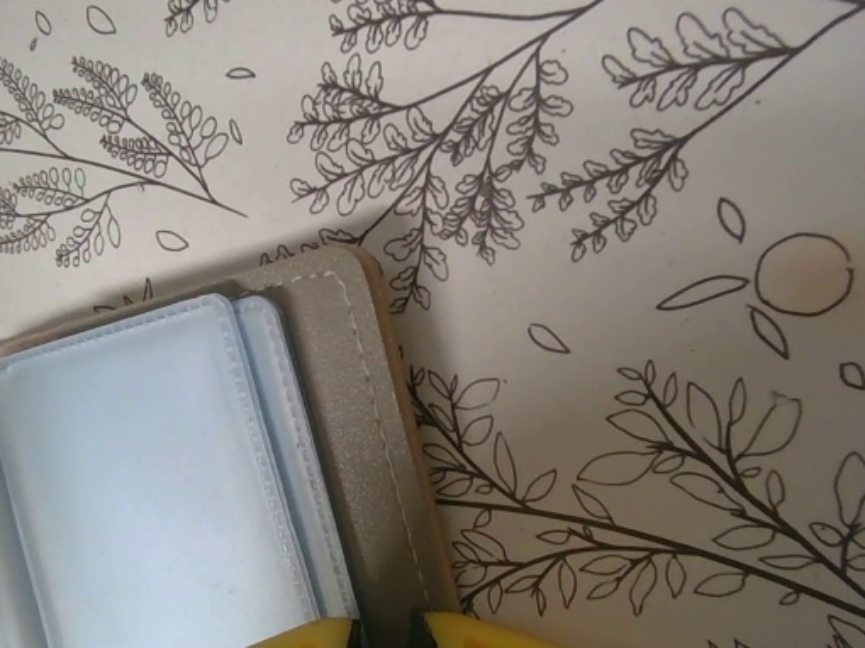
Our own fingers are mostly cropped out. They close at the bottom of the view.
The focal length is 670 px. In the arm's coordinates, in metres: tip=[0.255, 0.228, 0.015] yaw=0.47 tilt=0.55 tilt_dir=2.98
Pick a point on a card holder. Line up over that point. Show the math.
Card holder: at (141, 531)
Spot straight below the gripper: (391, 645)
Error right in the image ≈ -0.043 m
Error up in the image ≈ 0.012 m
Image right, in the arm's axes = (cos(yaw), sin(yaw)) = (cos(0.47), sin(0.47)) = (0.892, 0.453)
Image up, in the arm's axes = (-sin(yaw), cos(yaw)) = (-0.453, 0.892)
Move = error right * image right + error up * image up = -0.043 * (0.892, 0.453) + 0.012 * (-0.453, 0.892) = (-0.044, -0.009) m
Target = tip + move = (0.255, 0.228) + (-0.044, -0.009) = (0.211, 0.219) m
Length of the move = sqrt((-0.044)^2 + (-0.009)^2) = 0.045 m
Lined up already (within 0.02 m)? 0.045 >= 0.02, so no
